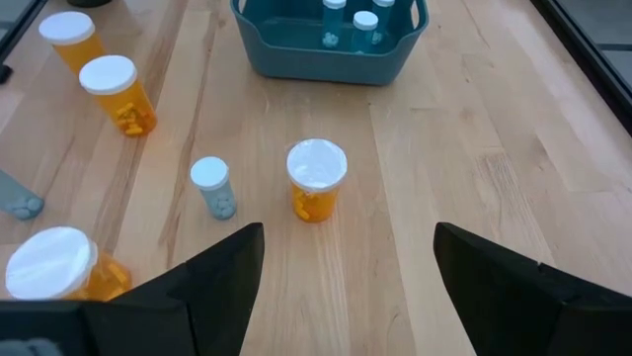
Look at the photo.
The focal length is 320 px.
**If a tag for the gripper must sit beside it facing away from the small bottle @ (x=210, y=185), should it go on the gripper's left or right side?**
Right.

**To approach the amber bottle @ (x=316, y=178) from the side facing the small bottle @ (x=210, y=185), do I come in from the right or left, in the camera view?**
Left.

